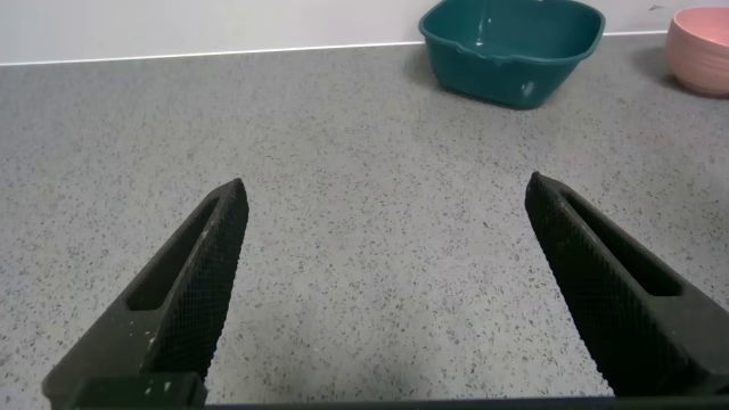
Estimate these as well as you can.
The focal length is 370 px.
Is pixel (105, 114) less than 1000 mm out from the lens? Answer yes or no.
Yes
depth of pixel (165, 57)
617 mm
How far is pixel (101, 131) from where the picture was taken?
466 mm
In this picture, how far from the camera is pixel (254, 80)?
548 mm
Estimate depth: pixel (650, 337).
69 mm
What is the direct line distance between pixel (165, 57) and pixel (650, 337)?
720 mm
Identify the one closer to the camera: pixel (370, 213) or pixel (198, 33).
Pixel (370, 213)
